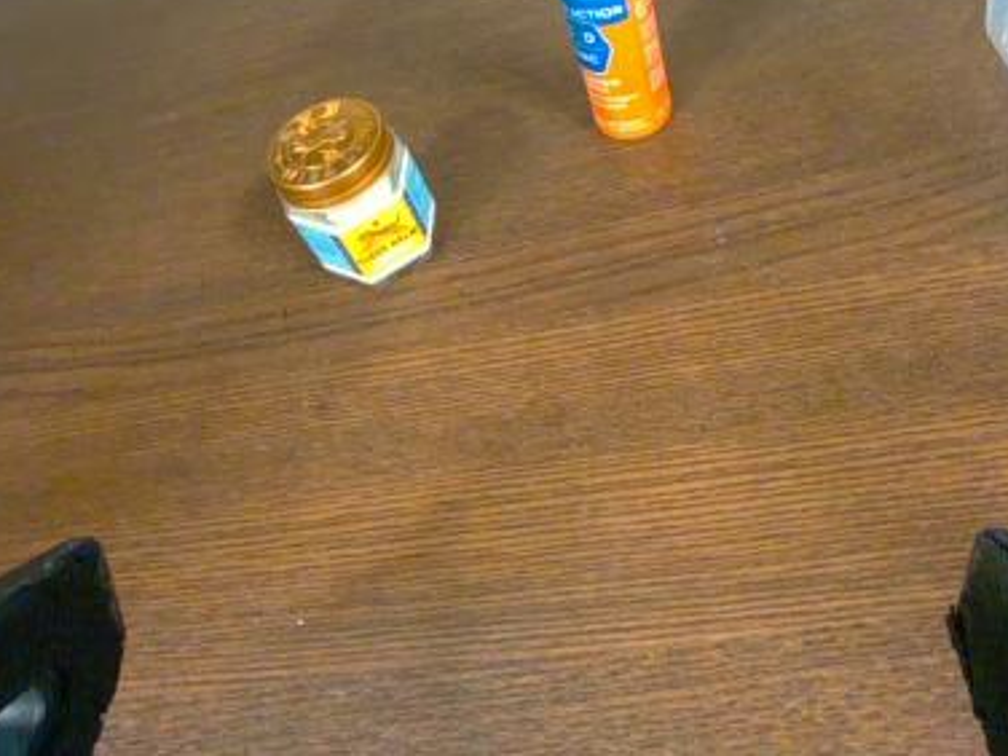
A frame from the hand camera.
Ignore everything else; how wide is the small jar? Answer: 4.3 cm.
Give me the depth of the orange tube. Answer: 26.5 cm.
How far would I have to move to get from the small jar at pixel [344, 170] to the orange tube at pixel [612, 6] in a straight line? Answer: 9.5 cm.
